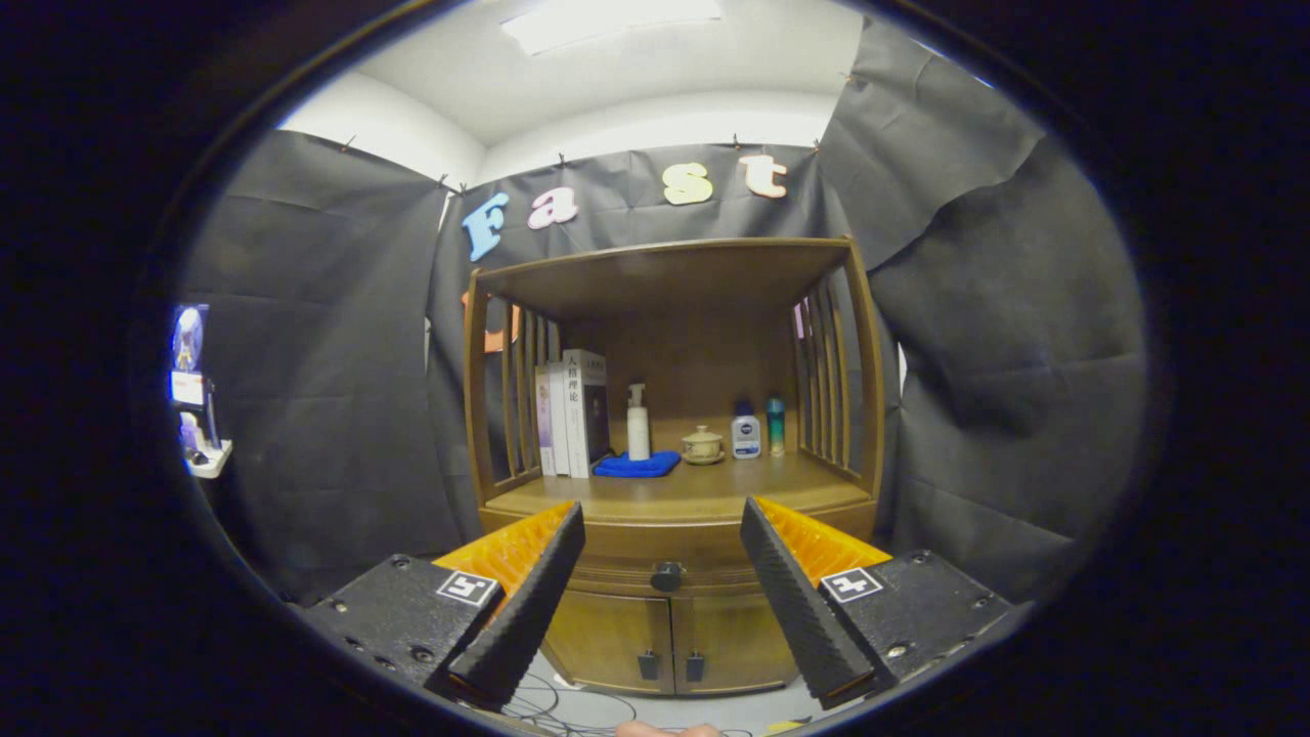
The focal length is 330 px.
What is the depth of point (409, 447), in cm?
88.9
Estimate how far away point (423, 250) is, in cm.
98.4
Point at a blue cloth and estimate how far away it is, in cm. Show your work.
Pixel: (616, 467)
Edge pixels: (596, 466), (675, 464)
Size in the image = √((675 - 596)² + (466 - 464)²) = 79 px
Real size ≈ 14.8 cm
Depth = focal length · real size / size in the image = 330 · 14.8 / 79 = 61.8 cm
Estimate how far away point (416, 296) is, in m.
0.97
